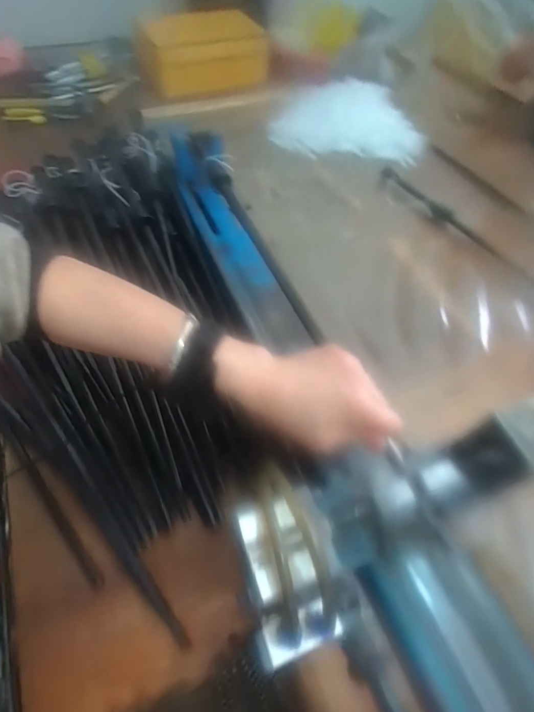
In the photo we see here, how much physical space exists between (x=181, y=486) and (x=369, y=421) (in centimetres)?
21.1

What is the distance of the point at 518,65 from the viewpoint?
0.781m

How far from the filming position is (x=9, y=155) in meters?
0.931

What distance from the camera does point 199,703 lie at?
0.308 metres

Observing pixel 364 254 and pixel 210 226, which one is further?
pixel 364 254

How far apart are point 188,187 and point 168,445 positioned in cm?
38.8

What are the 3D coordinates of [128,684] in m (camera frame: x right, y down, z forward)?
(-0.117, 0.277, 0.306)

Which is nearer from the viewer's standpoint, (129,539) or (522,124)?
(129,539)

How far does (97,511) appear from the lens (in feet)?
1.226

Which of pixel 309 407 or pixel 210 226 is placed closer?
pixel 309 407

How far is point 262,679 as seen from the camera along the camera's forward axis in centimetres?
31.8

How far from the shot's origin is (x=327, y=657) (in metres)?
0.328

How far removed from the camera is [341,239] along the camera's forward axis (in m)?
0.661

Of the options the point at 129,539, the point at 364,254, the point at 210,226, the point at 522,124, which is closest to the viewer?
the point at 129,539

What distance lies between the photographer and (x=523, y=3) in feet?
4.461

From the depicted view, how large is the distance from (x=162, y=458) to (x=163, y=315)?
18.1 cm

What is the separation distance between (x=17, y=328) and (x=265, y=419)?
0.189 meters

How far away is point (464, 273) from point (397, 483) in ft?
1.669

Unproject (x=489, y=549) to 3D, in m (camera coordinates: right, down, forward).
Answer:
(0.228, 0.200, 0.397)

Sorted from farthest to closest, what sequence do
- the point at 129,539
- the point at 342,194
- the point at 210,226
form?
the point at 342,194 > the point at 210,226 > the point at 129,539

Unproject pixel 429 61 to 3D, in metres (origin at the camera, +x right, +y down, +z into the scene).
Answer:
(0.374, -0.680, 0.909)

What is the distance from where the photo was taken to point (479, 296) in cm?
62.7

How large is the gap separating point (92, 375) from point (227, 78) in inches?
33.44
